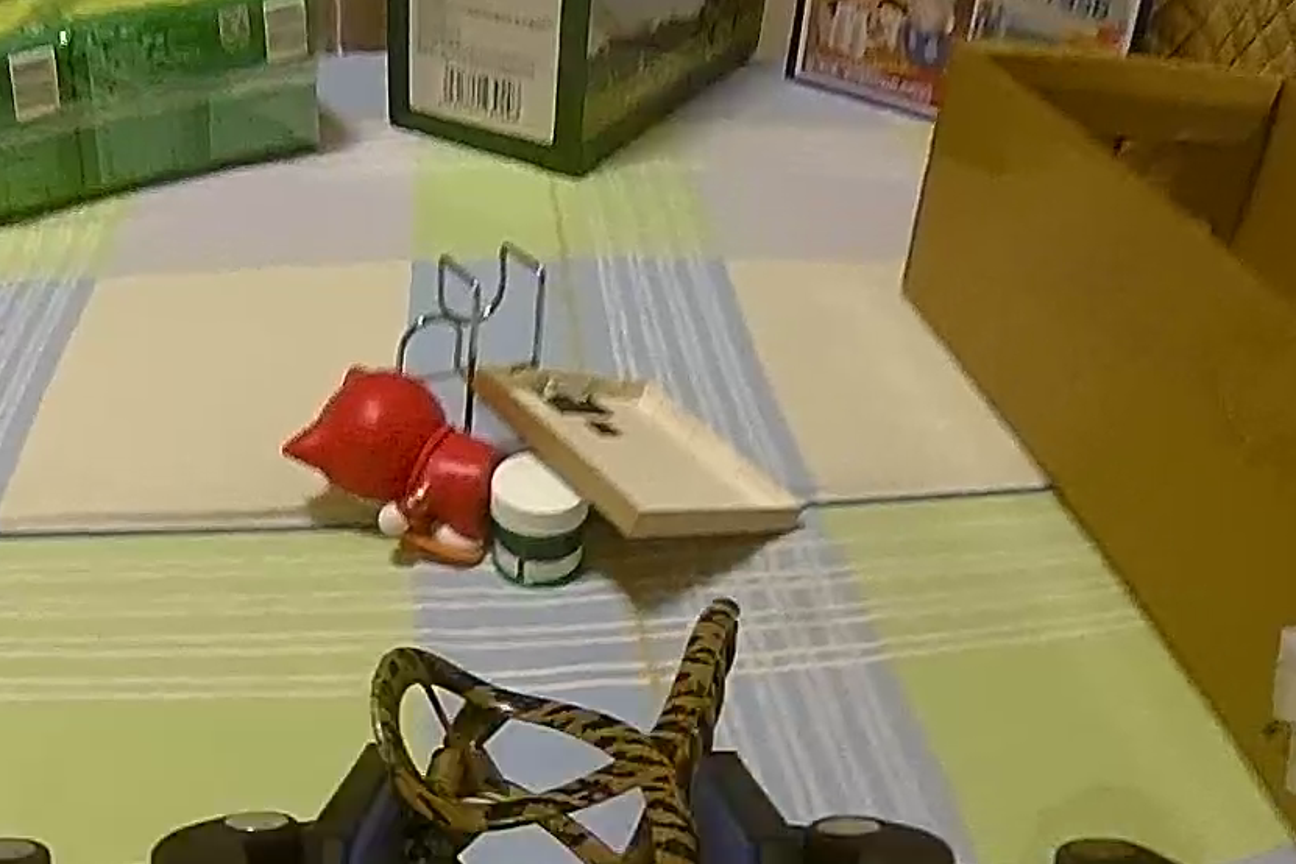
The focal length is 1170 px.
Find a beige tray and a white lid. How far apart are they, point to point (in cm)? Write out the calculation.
Beige tray: pixel (609, 459), depth ≈ 37.8 cm
White lid: pixel (531, 501), depth ≈ 35.6 cm
Gap across the image ≈ 2.8 cm
Depth gap = 37.8 - 35.6 = 2.2 cm
Total distance = √(gap across the image² + depth gap²) = √(2.8² + 2.2²) = 3.6 cm
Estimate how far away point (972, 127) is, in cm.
44.1
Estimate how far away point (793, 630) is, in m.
0.36
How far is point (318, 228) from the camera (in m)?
0.54
